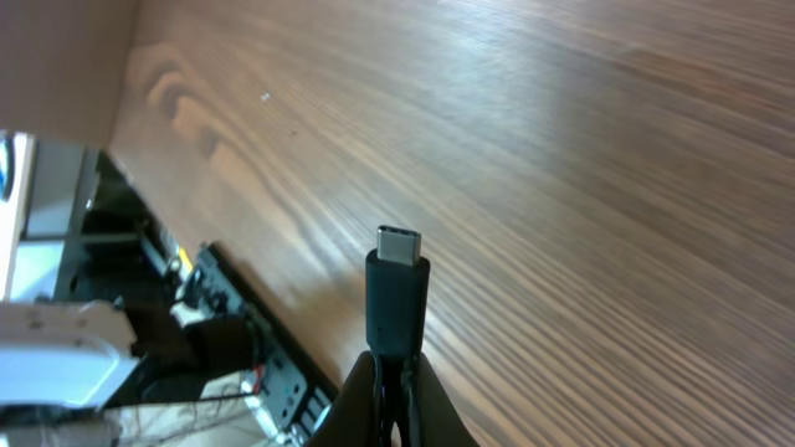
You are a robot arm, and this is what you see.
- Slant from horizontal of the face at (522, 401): 0°
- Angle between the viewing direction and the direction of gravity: 36°
